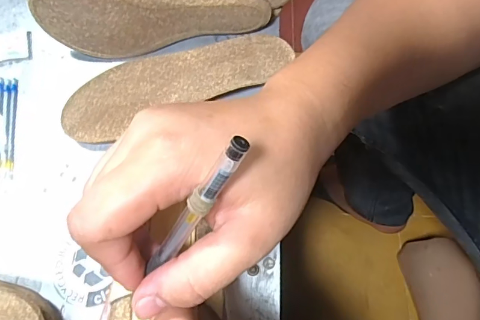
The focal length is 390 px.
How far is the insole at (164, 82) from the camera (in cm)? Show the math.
Edge pixels: (62, 125), (283, 39)
Real size ≈ 24.9 cm
Size in pixels = √((283 - 62)² + (125 - 39)²) = 237 px
Distance = focal length · real size / size in pixels = 390 · 24.9 / 237 = 41.0 cm
